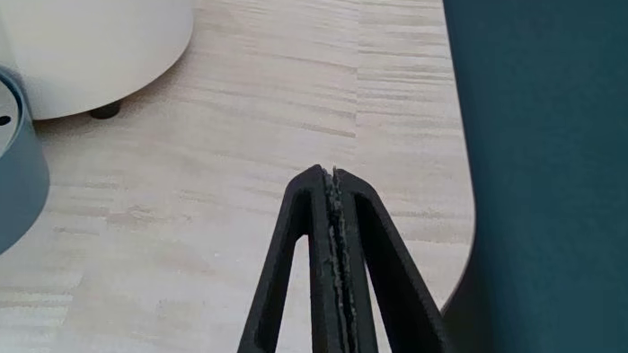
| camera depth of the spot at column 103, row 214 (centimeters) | 29.6 |
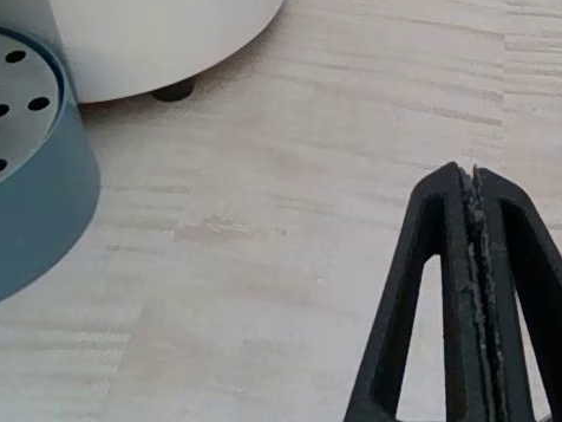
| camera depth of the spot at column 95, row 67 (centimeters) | 33.8 |
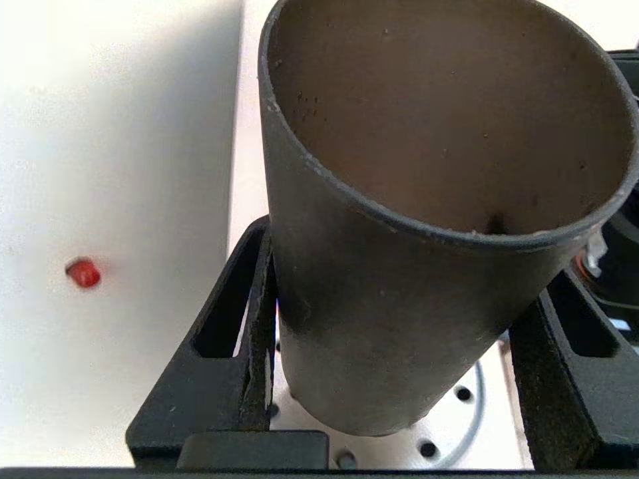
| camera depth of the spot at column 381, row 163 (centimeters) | 17.7 |
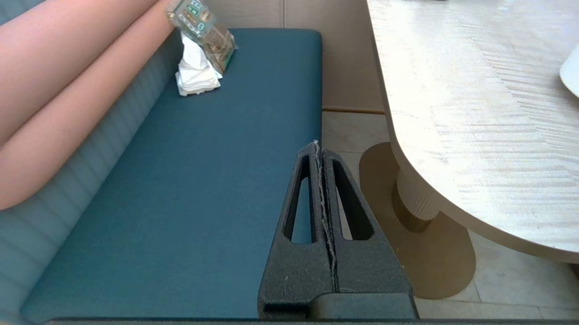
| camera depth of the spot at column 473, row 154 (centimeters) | 35.3 |
